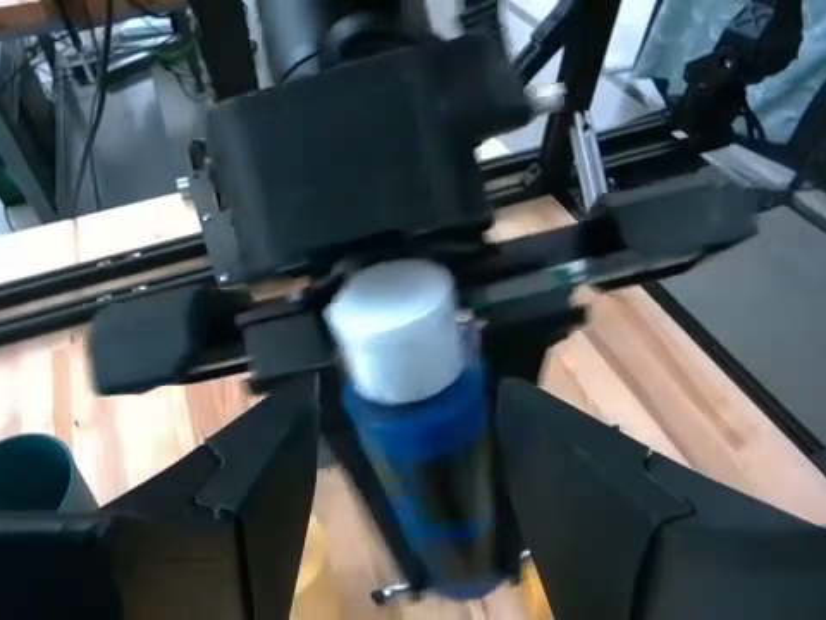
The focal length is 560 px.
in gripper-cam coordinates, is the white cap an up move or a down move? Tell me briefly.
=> Up in the wrist-cam view.
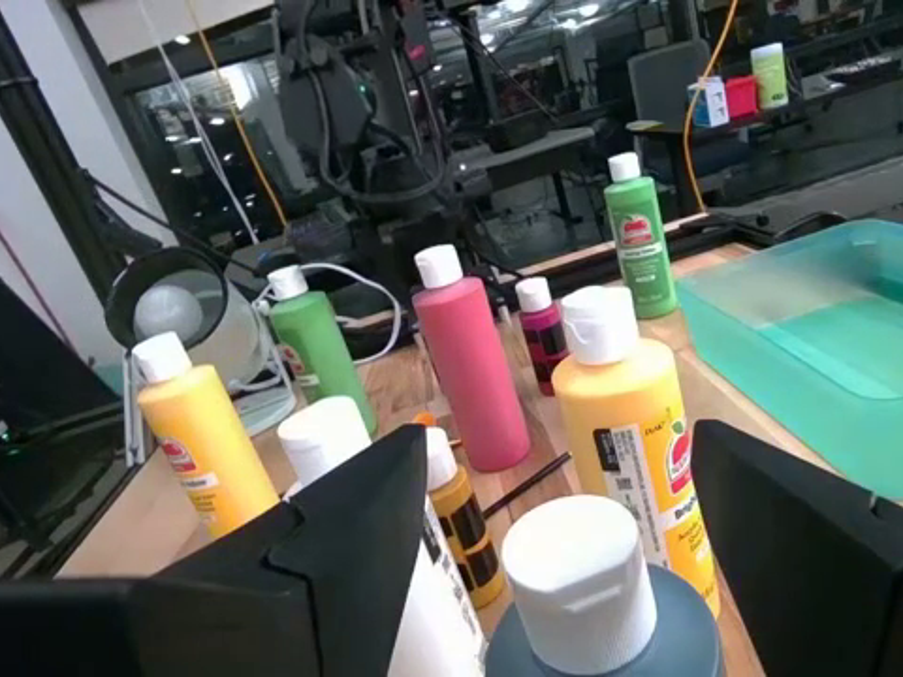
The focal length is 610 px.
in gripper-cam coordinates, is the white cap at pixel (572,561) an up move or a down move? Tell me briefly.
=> Down in the wrist-cam view.
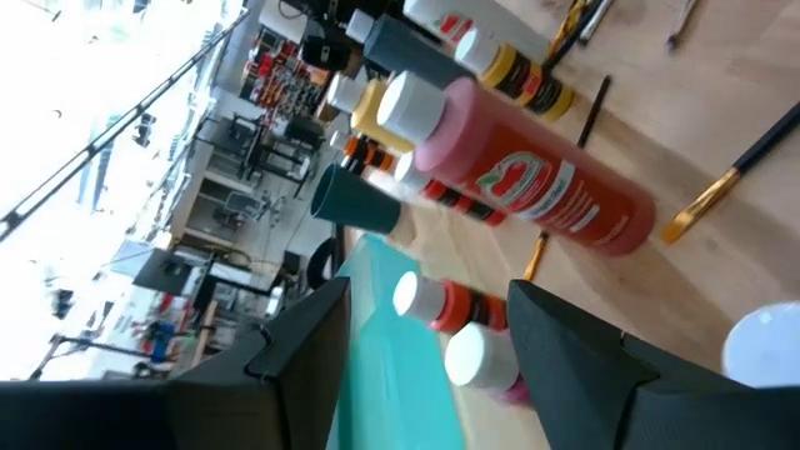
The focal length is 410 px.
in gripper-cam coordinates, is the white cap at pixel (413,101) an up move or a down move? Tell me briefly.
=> Up in the wrist-cam view.
